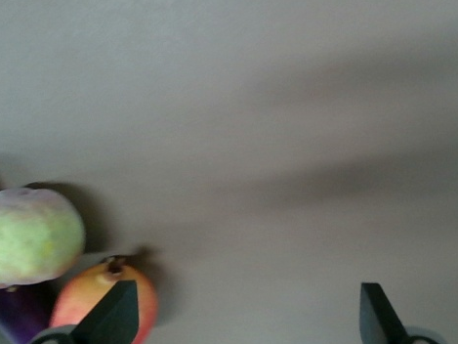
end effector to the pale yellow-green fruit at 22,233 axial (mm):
93
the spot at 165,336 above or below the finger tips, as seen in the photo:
below
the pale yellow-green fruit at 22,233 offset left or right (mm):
162 to the left
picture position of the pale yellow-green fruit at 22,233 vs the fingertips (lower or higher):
higher
